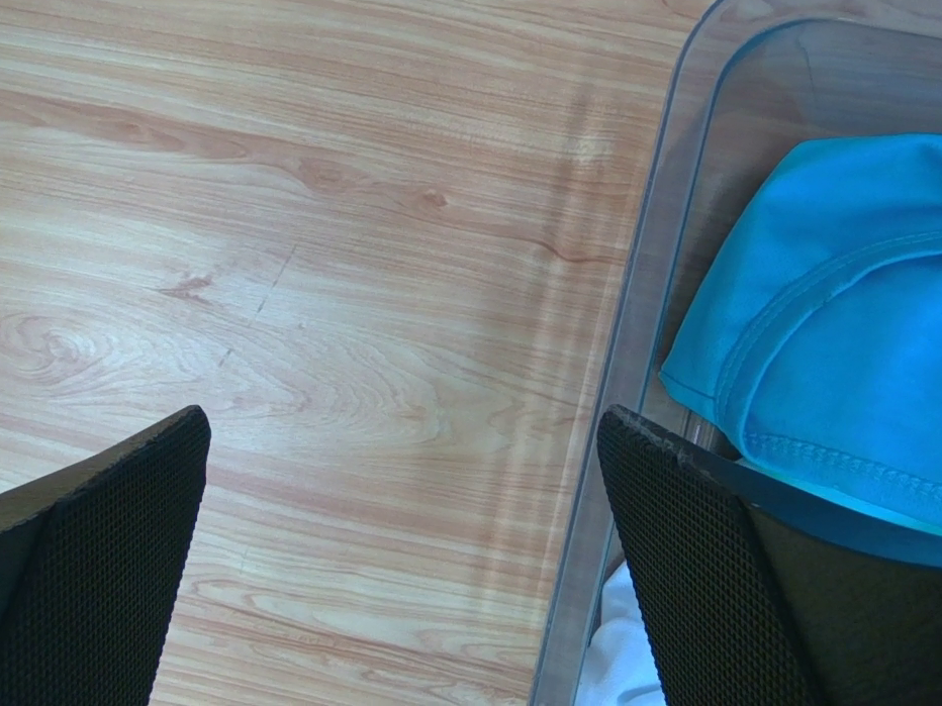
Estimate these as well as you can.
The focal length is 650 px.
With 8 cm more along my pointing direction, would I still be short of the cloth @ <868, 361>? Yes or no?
No

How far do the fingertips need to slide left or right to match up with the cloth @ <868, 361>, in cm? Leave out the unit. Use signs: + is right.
14.8

